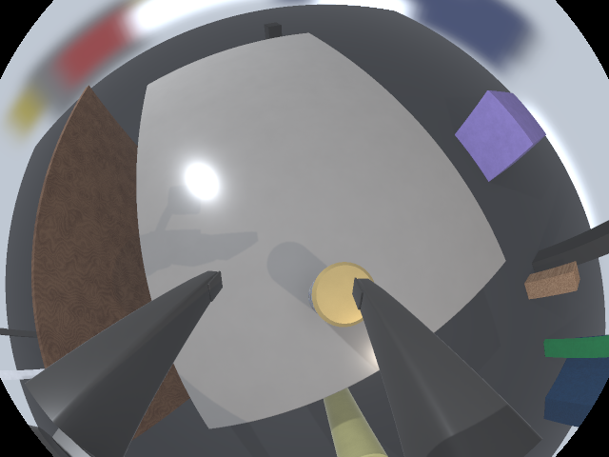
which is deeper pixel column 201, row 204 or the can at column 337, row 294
Pixel column 201, row 204
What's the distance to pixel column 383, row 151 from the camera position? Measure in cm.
40.2 cm
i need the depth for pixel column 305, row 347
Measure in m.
0.284 m
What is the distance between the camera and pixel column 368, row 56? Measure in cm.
158.7 cm
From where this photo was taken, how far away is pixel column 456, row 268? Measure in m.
0.323 m
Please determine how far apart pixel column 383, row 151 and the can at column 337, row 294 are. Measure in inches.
13.2 in
